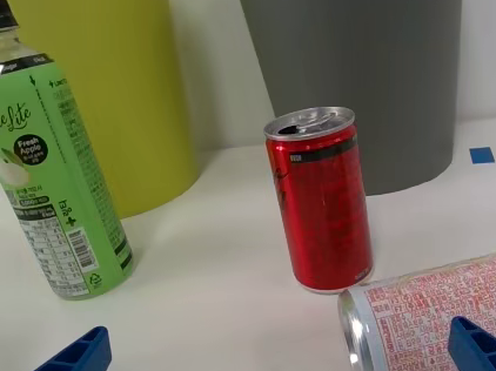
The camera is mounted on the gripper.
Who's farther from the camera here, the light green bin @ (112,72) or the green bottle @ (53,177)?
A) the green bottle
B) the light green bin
B
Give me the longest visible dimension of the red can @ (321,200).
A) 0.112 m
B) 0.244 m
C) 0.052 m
A
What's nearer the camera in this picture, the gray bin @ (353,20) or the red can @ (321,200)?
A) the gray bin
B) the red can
B
